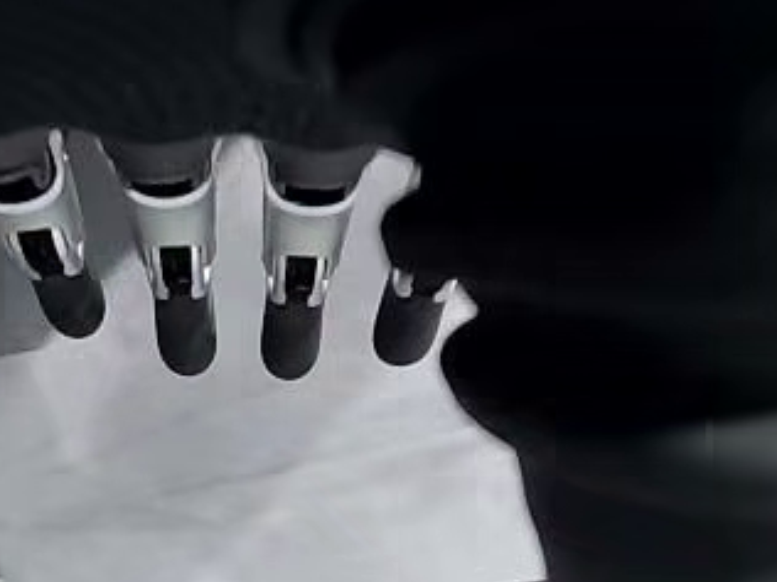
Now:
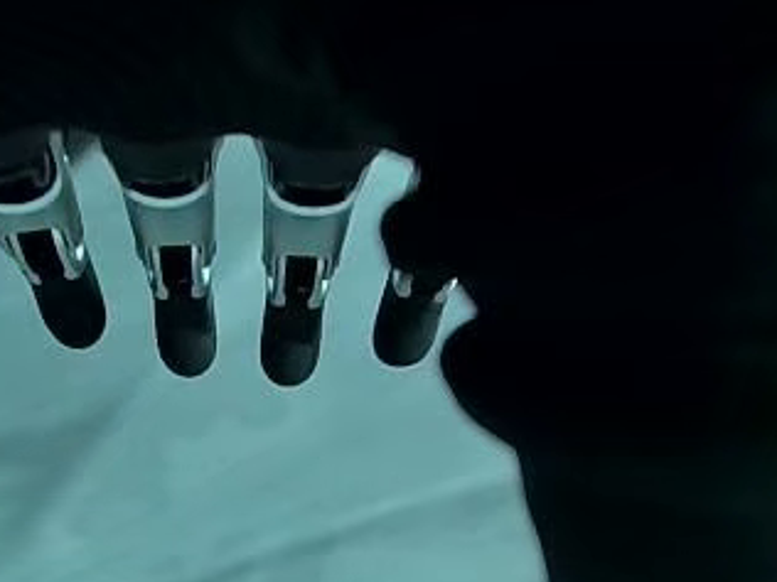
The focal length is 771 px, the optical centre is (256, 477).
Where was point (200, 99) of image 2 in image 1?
on the gripper
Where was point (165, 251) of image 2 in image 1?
on the gripper
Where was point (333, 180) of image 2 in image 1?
on the gripper
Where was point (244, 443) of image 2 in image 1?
hidden
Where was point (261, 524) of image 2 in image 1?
hidden
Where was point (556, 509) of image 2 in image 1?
on the gripper
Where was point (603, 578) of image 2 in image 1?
on the gripper
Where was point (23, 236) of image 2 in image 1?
on the gripper
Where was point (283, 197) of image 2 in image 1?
on the gripper
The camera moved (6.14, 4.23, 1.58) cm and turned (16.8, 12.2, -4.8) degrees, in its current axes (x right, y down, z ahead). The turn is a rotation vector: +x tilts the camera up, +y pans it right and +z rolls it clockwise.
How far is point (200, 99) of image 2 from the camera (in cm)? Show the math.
Match in image 1: it moves with the camera, so can't triangulate
Estimated depth ≈ 7.4 cm
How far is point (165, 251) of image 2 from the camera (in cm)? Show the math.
Match in image 1: it moves with the camera, so can't triangulate
Estimated depth ≈ 14.2 cm
